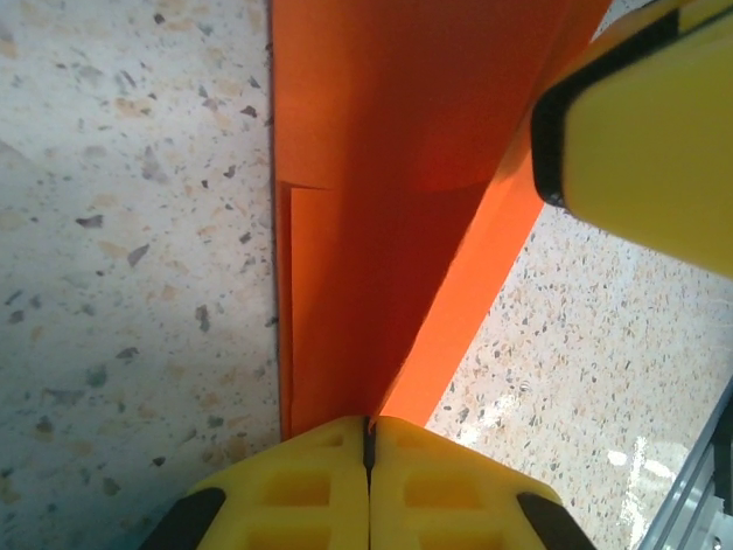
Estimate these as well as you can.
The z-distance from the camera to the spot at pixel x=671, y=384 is 24.0 cm.
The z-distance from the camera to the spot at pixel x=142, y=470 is 6.9 cm.
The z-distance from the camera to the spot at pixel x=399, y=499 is 6.1 cm.
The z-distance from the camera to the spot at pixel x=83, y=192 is 6.2 cm.
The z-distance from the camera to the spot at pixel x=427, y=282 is 10.0 cm.
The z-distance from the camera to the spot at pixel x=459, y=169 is 9.7 cm.
